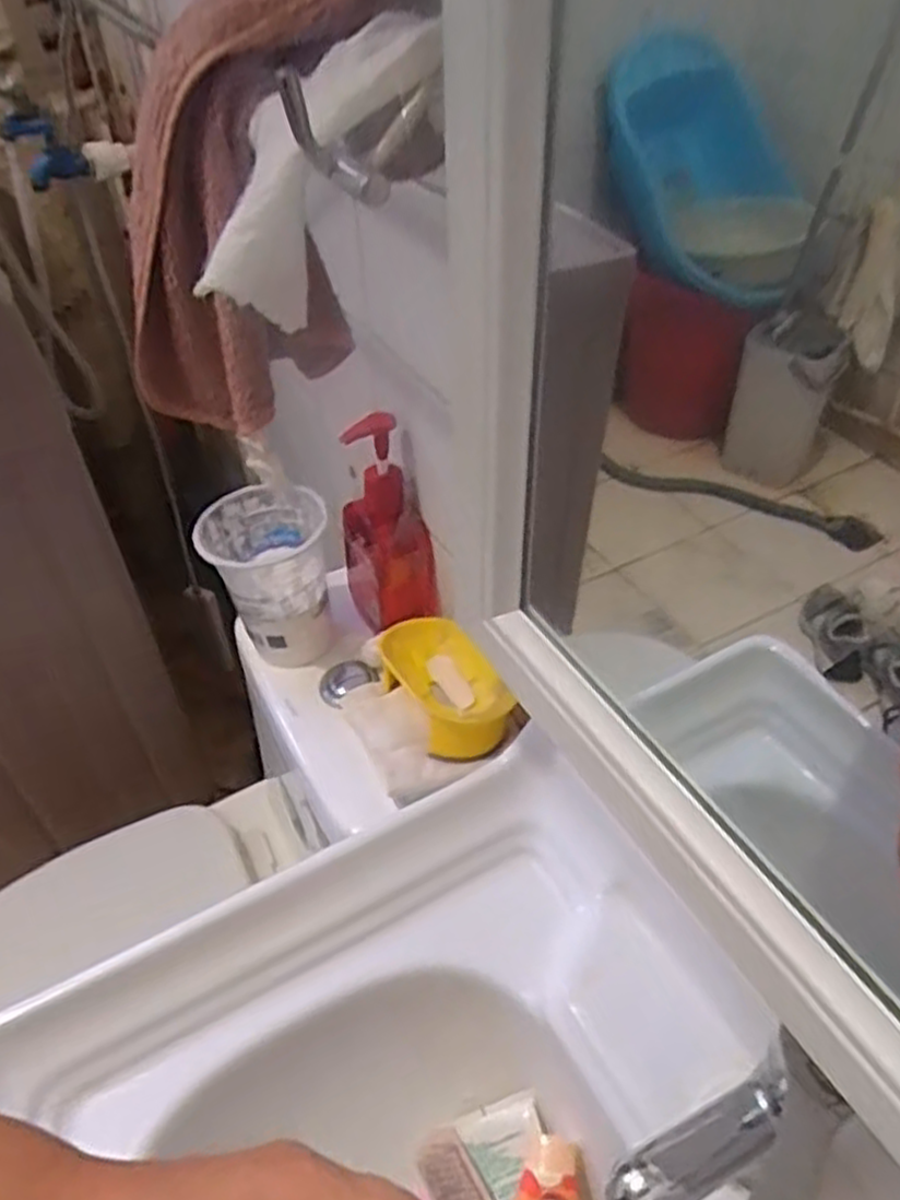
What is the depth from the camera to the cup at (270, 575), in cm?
80.0
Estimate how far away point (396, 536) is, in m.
0.75
